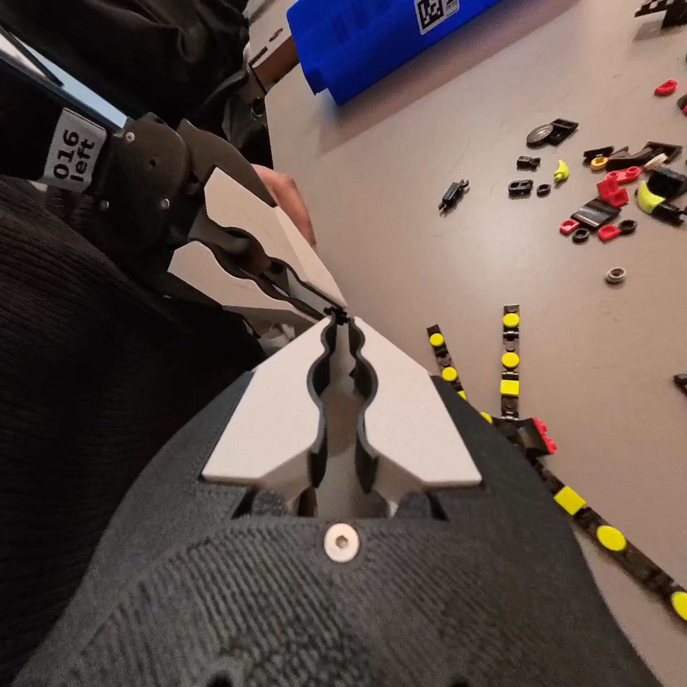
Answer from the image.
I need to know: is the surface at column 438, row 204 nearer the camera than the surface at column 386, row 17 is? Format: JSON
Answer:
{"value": true}
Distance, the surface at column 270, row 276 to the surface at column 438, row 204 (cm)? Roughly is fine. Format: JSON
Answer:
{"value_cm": 16}
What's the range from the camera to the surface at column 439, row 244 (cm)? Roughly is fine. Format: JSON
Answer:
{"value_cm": 22}
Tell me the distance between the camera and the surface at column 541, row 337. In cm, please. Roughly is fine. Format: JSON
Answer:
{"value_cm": 16}
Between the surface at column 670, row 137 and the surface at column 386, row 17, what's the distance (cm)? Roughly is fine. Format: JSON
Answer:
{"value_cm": 30}
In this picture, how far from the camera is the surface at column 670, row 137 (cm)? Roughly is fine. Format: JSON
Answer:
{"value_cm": 17}
